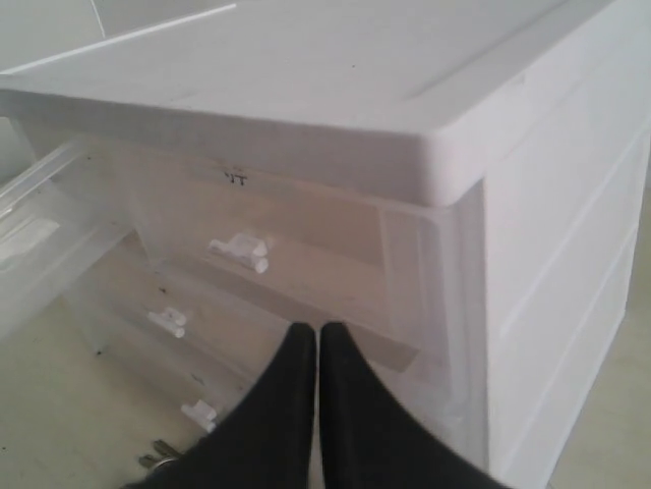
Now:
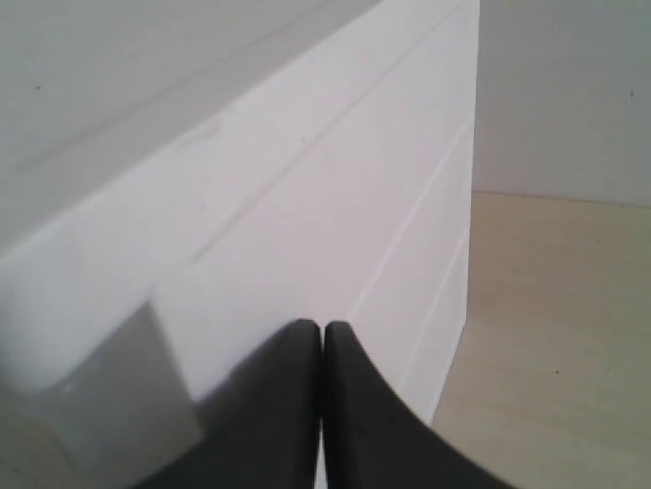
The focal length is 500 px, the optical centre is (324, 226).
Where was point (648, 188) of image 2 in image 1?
out of view
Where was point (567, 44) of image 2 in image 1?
out of view
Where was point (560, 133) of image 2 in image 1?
out of view
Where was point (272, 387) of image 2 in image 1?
on the gripper
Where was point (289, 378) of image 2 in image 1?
on the gripper
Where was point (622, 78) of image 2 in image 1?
out of view
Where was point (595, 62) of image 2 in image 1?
out of view
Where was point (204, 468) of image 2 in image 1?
on the gripper
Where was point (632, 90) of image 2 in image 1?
out of view
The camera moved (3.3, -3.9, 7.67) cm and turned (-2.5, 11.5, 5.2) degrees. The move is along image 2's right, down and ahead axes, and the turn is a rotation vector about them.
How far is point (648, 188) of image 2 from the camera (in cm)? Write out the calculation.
Same point in image 1: out of view, so can't triangulate
Estimated depth ≈ 41.1 cm
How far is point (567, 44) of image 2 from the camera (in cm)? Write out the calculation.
Same point in image 1: out of view, so can't triangulate
Estimated depth ≈ 37.7 cm
